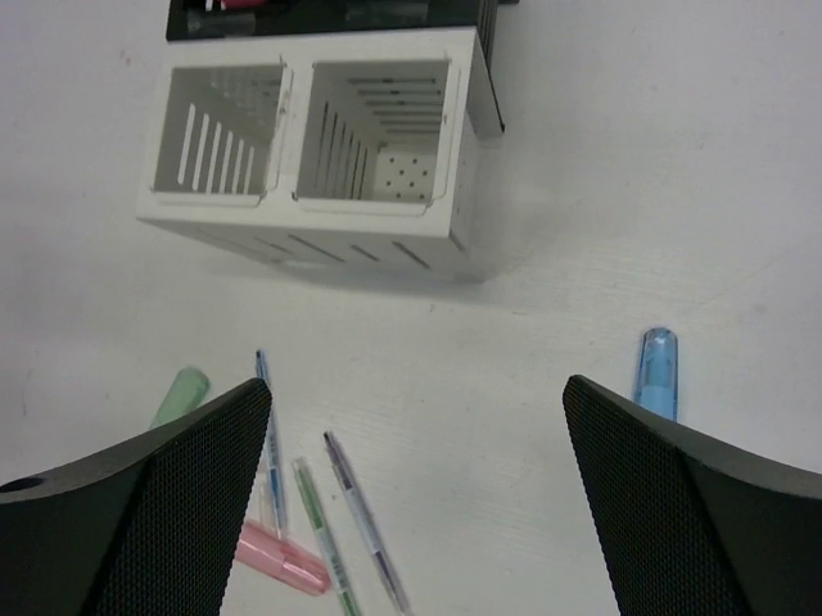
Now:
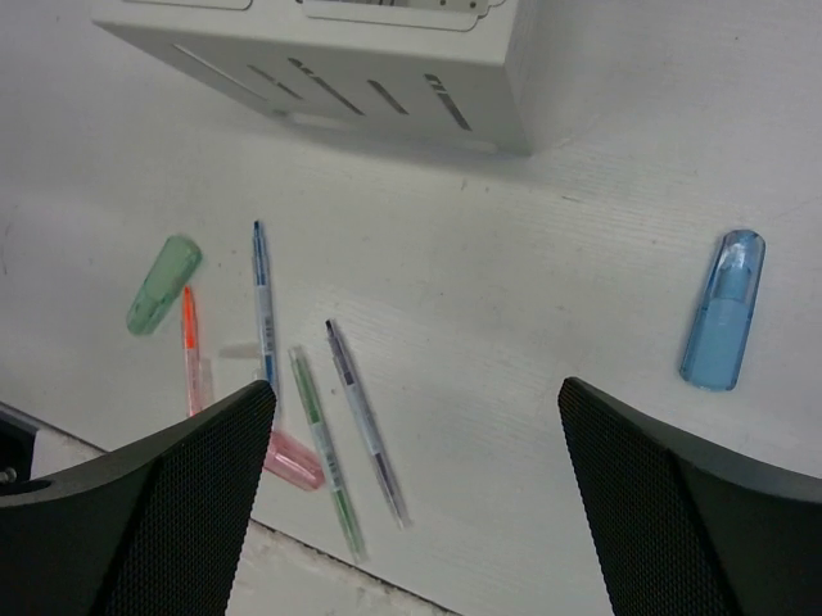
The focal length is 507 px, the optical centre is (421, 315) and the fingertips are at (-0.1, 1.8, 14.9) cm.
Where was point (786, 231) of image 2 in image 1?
[692, 326]
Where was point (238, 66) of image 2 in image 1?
[246, 238]
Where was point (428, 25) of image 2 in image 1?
[390, 212]
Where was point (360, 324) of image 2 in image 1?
[353, 433]
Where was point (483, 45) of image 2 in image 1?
[432, 225]
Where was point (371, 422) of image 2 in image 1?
[370, 522]
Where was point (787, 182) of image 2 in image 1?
[687, 287]
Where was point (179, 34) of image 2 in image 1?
[203, 223]
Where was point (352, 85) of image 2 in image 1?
[336, 247]
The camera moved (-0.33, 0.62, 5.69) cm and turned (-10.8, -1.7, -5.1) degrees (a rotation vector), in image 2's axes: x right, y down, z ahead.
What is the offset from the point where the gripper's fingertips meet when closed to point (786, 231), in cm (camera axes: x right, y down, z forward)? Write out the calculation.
Match in image 1: (692, 326)
Lens distortion: small
With the camera's turn undone = (692, 326) rotated by (10.8, 1.7, 5.1) degrees = (717, 255)
Parallax in x = 717 - 786 = -69 px
Pixels from centre = 717 - 421 = 296 px
Depth = (focal length · move right - pixels from centre · move ahead) / parallax = (507 · (-0.33) - 296 · 5.69) / (-69) = (-167.31 - 1684.24) / (-69) = -1851.55 / (-69) = 26.8 cm
Right of the camera ≈ 19.6 cm
Down from the camera ≈ -4.5 cm
From the fingertips = (right, down, depth) - fingertips = (19.6, -4.5, 26.8) - (-0.1, 1.8, 14.9) = (19.7, -6.3, 11.9) cm
Is that point where the fingertips would close? no
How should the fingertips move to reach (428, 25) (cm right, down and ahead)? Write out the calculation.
Match in image 1: (390, 212)
Lens distortion: small
With the camera's turn undone = (390, 212) rotated by (10.8, 1.7, 5.1) degrees = (418, 106)
Parallax in y = 106 - 25 = 81 px
Pixels from centre = 106 - 315 = -209 px
Depth = (focal length · move down - pixels from centre · move ahead) / parallax = (507 · 0.62 - (-209) · 5.69) / 81 = (314.34 - (-1189.21)) / 81 = 1503.55 / 81 = 18.6 cm
Right of the camera = (x - centre x) · depth / focal length = (428 - 421) · 18.6 / 507 = 0.3 cm
Down from the camera = (y - centre y) · depth / focal length = (25 - 315) · 18.6 / 507 = -10.6 cm
From the fingertips = (right, down, depth) - fingertips = (0.3, -10.6, 18.6) - (-0.1, 1.8, 14.9) = (0.4, -12.4, 3.7) cm
Is that point where the fingertips would close? no
